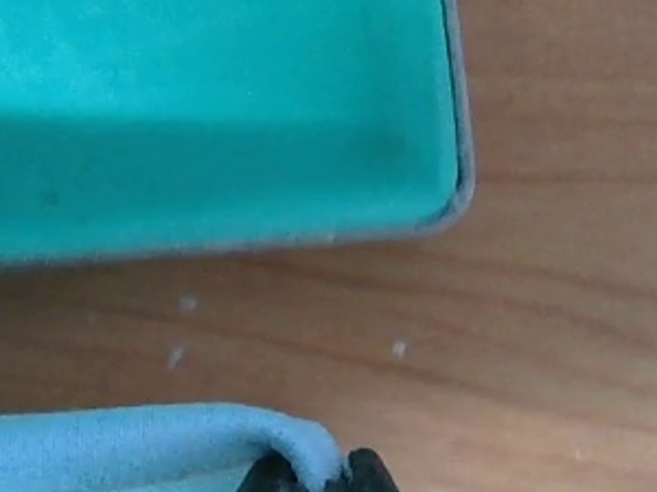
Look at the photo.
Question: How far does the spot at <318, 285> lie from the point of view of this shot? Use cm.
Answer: 14.1

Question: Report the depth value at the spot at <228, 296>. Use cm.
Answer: 14.1

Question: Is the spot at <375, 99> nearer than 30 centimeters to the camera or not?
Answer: yes

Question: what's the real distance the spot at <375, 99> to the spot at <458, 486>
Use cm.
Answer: 6.5

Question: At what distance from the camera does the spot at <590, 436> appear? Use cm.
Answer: 14.3

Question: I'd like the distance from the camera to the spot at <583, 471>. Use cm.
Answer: 14.4

